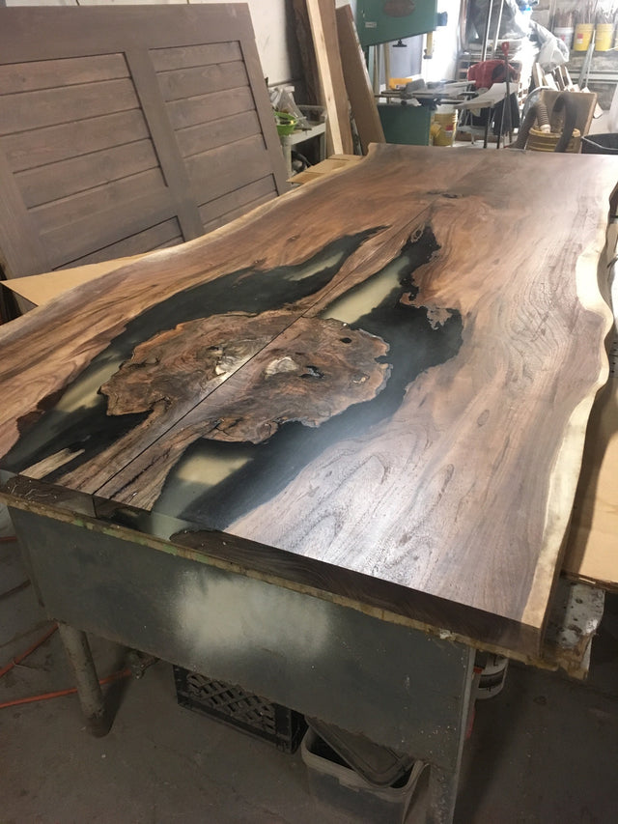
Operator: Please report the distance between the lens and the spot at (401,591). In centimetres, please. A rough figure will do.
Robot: 135 centimetres
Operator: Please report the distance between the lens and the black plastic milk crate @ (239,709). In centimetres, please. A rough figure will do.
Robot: 210 centimetres
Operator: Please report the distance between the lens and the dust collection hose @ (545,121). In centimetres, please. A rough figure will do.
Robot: 497 centimetres
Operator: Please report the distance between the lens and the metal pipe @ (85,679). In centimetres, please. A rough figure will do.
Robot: 204 centimetres
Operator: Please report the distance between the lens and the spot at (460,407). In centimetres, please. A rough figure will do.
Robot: 167 centimetres
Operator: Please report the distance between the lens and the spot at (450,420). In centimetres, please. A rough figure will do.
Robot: 163 centimetres
